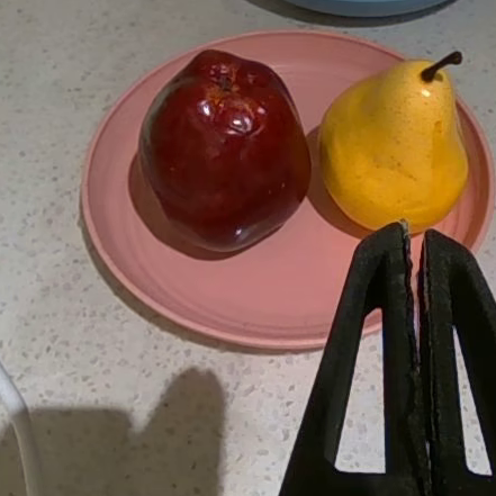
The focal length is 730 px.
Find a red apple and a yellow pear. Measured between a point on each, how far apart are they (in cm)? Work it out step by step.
Red apple: pixel (224, 154), depth ≈ 28.4 cm
Yellow pear: pixel (394, 154), depth ≈ 30.3 cm
Difference across the image ≈ 6.8 cm
Depth difference = 30.3 - 28.4 = 1.9 cm
Distance = √(difference across the image² + depth difference²) = √(6.8² + 1.9²) = 7.1 cm
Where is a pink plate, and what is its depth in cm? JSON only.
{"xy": [254, 297], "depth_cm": 32.9}
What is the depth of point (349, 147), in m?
0.315
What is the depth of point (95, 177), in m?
0.341
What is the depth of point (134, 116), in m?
0.368
